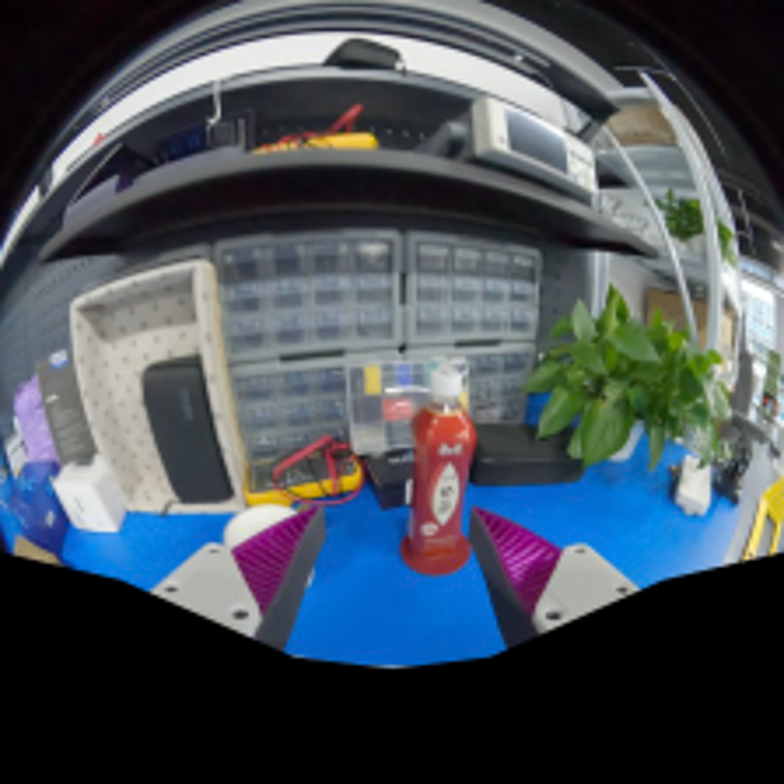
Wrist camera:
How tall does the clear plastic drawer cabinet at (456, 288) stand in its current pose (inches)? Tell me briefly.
I'd say 14.7 in.
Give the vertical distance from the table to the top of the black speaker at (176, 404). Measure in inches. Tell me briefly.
Its top is 9.1 in up.
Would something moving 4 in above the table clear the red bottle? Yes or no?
No.
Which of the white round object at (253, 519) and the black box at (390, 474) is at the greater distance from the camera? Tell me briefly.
It would be the black box.
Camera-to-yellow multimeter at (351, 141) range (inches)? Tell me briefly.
Roughly 11.0 in from the viewpoint.
